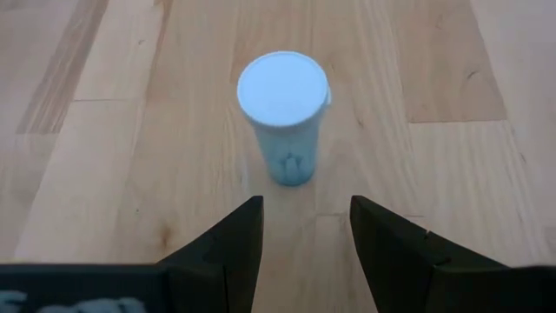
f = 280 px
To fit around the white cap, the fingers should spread 2.6 cm.
